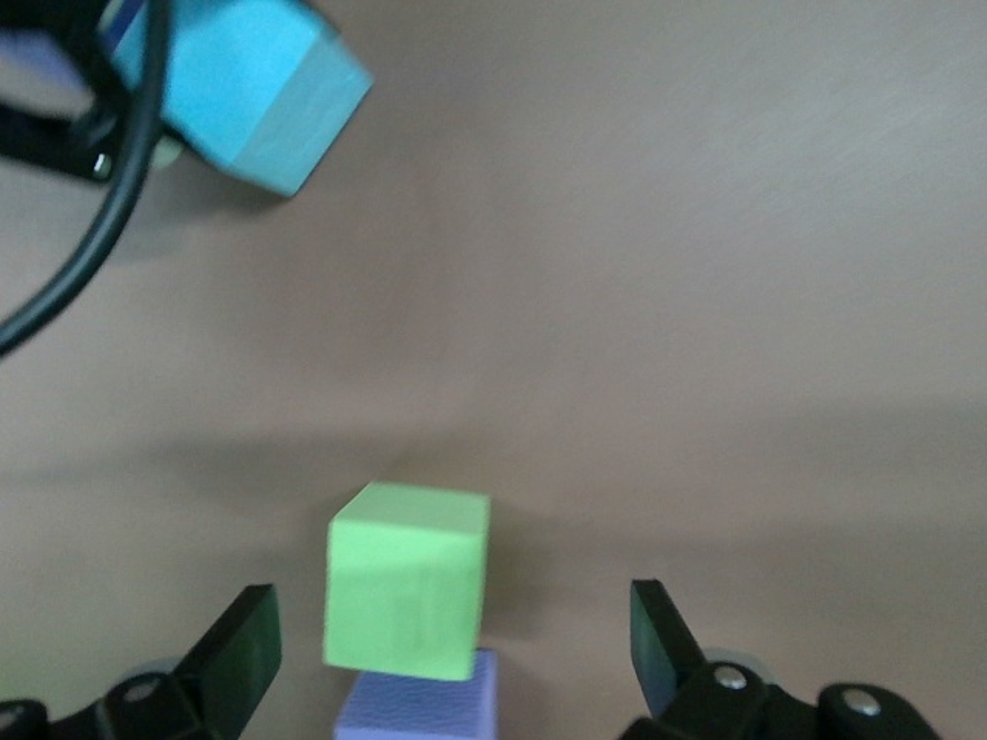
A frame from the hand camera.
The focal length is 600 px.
[request] How far from the tips of my gripper is the purple block near (389, 708), in millimeters?
[reply] Close to 108 millimetres.
[request] The green block near (406, 543): how far in front of the fingers, along the direction the hand points, in millimeters?
[reply] Approx. 45 millimetres.
[request] Does the green block near (406, 543) appear on the left or right relative to the tool tip?
[reply] Left, judging by the image.
